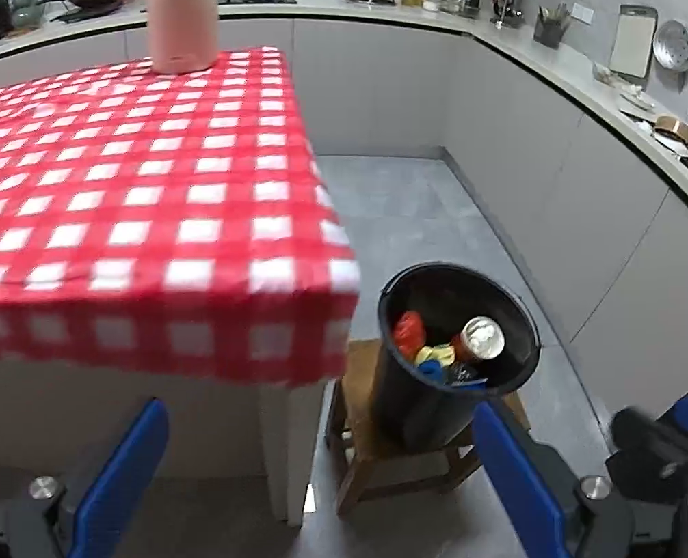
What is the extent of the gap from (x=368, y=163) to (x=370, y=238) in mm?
622

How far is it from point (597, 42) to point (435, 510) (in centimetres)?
212.7

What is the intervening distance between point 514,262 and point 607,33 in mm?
1260

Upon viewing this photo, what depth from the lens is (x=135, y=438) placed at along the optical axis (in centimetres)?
9.4

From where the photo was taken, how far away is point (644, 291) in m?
1.00

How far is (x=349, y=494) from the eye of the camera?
2.818 ft

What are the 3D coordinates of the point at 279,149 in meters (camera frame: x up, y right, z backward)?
(0.148, -0.072, -0.453)

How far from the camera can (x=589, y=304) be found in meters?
1.25

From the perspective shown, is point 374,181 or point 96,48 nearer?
point 96,48

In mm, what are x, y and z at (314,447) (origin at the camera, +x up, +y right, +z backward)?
(-235, -39, -548)

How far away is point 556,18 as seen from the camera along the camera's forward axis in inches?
66.29

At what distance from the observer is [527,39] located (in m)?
1.82

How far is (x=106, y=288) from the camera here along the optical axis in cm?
27.7

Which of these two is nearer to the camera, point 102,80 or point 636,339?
point 102,80

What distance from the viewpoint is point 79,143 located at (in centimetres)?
42.5

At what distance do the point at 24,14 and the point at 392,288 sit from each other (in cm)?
244.6

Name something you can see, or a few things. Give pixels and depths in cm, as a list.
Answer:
- pink jug [182,3]: 52.9 cm
- red-and-white checked cloth [89,205]: 34.2 cm

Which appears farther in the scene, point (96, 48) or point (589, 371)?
point (96, 48)
